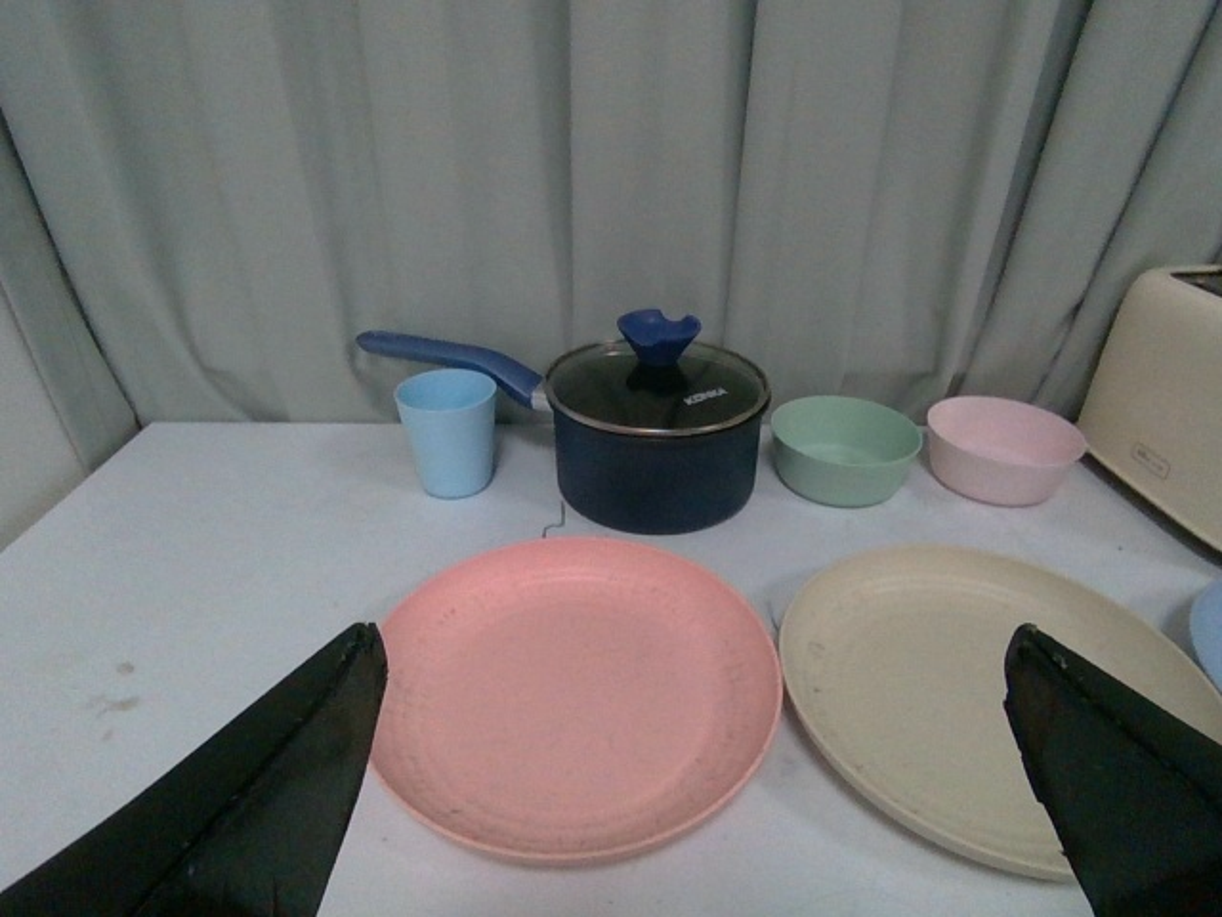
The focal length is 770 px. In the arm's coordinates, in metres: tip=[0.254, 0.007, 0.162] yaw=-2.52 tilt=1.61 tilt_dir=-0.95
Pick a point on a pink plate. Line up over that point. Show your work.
Pink plate: at (575, 692)
Going straight down, the gripper lands: below the image
Error right in the image ≈ -0.020 m
Error up in the image ≈ 0.241 m
Image right, in the arm's axes = (cos(yaw), sin(yaw)) = (cos(-2.52), sin(-2.52)) = (-0.813, -0.582)
Image up, in the arm's axes = (-sin(yaw), cos(yaw)) = (0.582, -0.813)
Move = error right × image right + error up × image up = -0.020 × (-0.813, -0.582) + 0.241 × (0.582, -0.813) = (0.157, -0.184) m
New position = tip + move = (0.254, 0.007) + (0.157, -0.184) = (0.411, -0.177) m
Distance to move = √(0.157² + (-0.184)²) = 0.242 m
Lined up to begin with (within 0.02 m)? 0.242 ≥ 0.02, so no
